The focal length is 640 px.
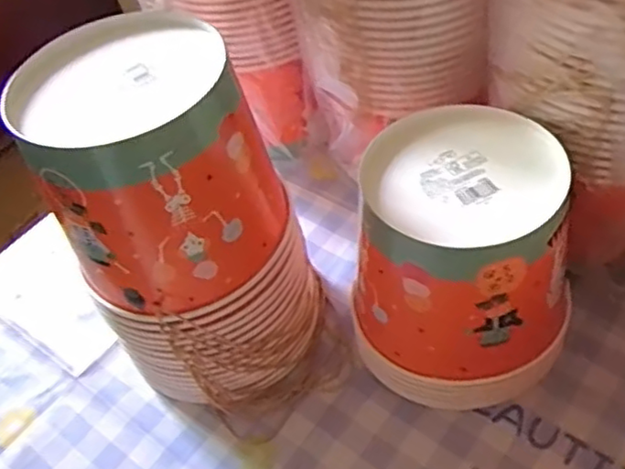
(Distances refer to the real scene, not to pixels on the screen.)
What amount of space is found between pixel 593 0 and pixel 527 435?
0.300 metres

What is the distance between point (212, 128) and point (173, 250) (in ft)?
0.255

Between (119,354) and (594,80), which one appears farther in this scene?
(119,354)

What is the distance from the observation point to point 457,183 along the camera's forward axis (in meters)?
0.415

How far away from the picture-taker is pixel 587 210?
0.446 m

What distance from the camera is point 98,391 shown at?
1.786 ft

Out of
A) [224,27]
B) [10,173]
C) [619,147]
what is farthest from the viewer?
[10,173]

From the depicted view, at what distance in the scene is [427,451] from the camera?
0.465 meters

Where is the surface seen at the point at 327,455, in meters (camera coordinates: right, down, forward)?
(0.011, 0.165, 0.475)

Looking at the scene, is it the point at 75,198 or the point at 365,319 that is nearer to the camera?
the point at 75,198

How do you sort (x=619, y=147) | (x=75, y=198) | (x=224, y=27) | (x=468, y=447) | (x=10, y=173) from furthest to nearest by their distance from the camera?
(x=10, y=173) > (x=224, y=27) > (x=468, y=447) > (x=619, y=147) > (x=75, y=198)

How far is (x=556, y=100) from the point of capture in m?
0.404

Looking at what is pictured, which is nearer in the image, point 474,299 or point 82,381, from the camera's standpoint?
point 474,299

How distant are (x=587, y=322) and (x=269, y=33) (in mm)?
369

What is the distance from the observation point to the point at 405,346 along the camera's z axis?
1.470 ft

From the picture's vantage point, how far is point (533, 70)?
1.350 ft

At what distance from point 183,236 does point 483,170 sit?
0.197 m

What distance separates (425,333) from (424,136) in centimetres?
13.5

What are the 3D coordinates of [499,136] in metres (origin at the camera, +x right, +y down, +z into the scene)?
(0.126, -0.065, 0.427)

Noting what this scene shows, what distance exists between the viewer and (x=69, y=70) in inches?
16.07

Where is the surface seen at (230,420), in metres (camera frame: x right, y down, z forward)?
(-0.064, 0.146, 0.501)

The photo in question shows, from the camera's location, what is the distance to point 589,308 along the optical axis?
1.745 feet

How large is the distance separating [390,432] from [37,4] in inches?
36.05
